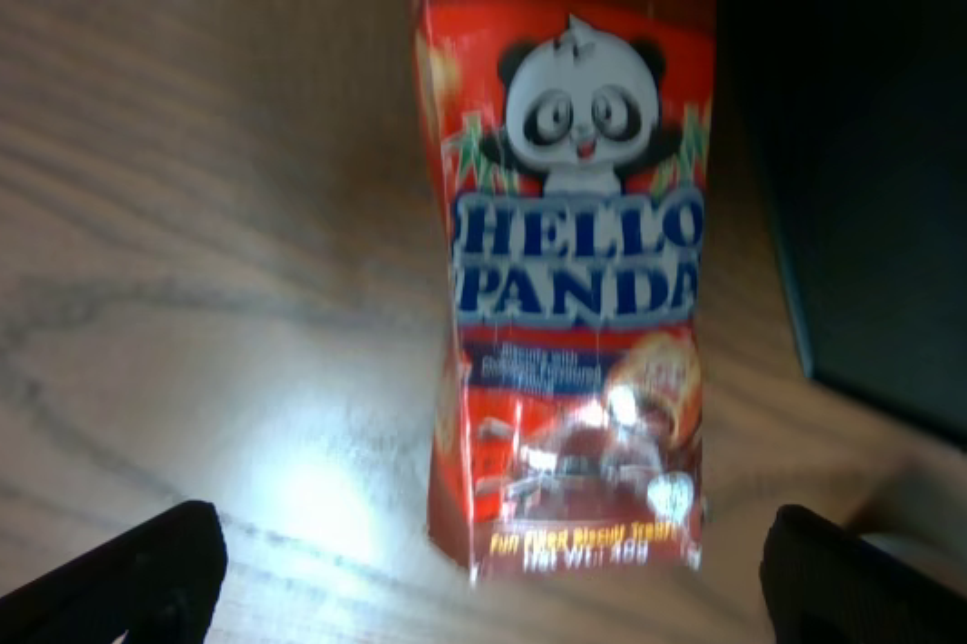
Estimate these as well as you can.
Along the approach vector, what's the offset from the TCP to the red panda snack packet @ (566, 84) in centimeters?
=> 4.7 cm
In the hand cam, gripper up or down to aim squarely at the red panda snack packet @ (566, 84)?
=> up
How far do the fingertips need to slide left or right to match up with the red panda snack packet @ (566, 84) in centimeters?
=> 1.5 cm right
